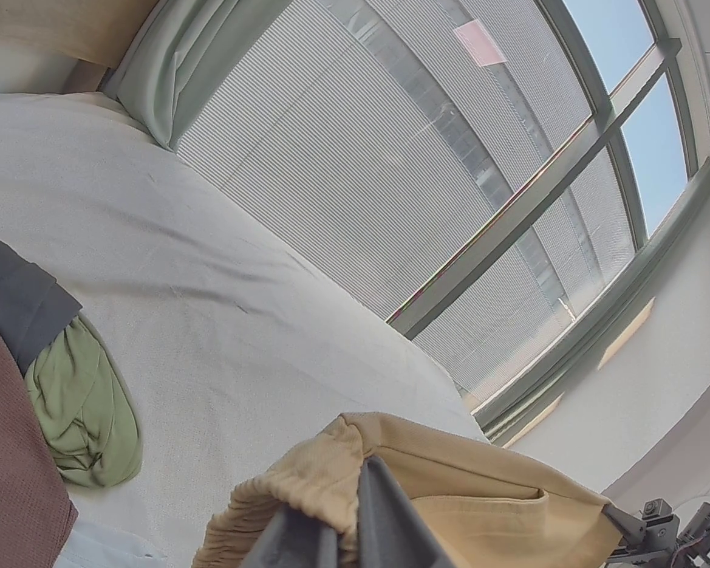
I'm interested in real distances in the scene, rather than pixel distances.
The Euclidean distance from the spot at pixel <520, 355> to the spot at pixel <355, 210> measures 5 feet.
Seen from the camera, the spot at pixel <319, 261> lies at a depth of 5 feet.
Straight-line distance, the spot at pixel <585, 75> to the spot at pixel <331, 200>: 5 feet.
